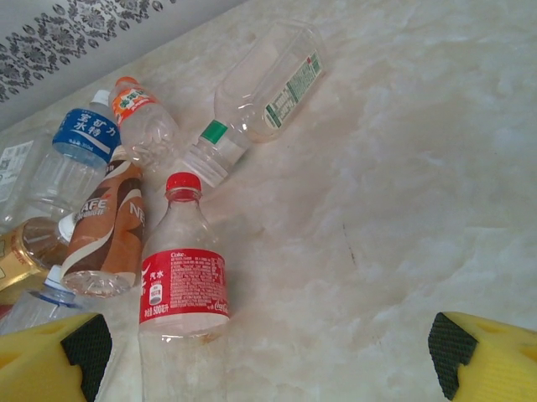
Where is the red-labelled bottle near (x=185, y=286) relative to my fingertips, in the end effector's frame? 55mm left, 72mm down and 105mm forward
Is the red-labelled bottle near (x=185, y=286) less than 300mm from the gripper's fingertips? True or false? true
